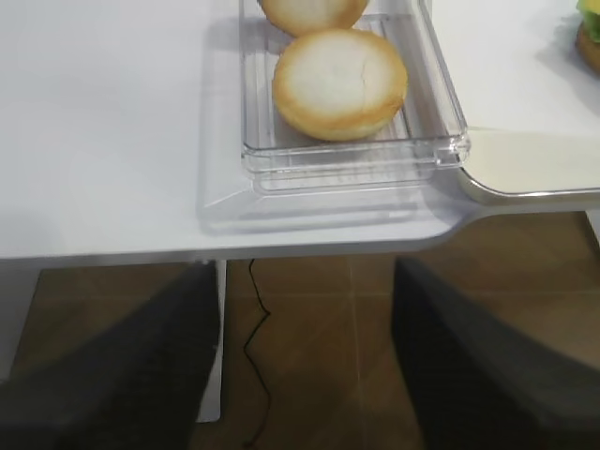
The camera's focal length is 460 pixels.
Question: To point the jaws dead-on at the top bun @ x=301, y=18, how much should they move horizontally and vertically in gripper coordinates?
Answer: right by 0.1 inches, up by 2.9 inches

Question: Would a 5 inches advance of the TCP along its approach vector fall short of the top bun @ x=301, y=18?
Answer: yes

